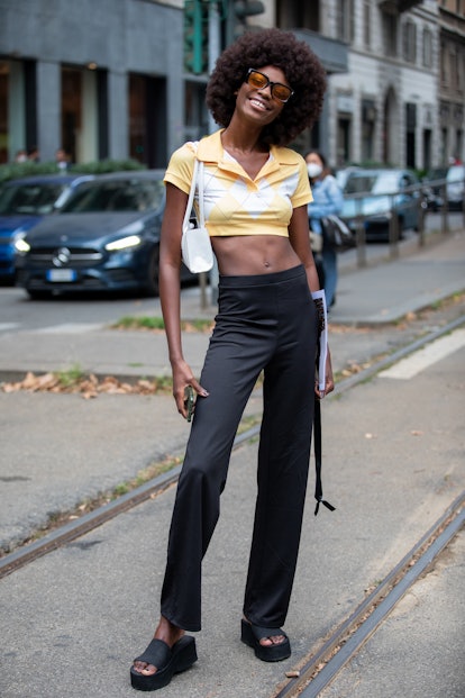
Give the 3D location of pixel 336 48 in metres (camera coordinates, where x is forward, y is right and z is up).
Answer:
(43.03, 3.70, 10.67)

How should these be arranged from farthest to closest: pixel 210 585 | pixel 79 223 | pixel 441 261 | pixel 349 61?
pixel 349 61
pixel 441 261
pixel 79 223
pixel 210 585

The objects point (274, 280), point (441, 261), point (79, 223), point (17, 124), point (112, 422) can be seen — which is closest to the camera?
point (274, 280)

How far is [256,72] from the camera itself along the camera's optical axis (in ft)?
12.0

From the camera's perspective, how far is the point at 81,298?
51.2 ft

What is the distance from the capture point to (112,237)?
587 inches

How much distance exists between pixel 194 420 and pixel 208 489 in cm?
21

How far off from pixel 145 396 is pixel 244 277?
4.58 meters

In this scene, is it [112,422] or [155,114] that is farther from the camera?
[155,114]

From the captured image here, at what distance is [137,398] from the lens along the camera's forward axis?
26.3 ft

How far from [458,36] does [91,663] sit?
6233 cm

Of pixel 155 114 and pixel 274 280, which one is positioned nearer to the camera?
pixel 274 280

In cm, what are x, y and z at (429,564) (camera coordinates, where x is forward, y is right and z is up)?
(461, 75, -82)

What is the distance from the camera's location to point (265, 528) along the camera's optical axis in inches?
148

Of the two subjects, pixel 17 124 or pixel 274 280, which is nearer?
pixel 274 280

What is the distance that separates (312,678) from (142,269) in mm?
11634

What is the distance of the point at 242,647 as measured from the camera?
383cm

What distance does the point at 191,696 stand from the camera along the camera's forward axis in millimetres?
3469

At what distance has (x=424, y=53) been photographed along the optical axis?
57188 millimetres

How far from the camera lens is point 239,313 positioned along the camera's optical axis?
3.59 meters

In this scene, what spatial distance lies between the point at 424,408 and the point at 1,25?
22.4 m

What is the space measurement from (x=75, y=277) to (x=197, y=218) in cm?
1136

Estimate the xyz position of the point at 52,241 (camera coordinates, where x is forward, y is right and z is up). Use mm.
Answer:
(15016, -2238, 1339)
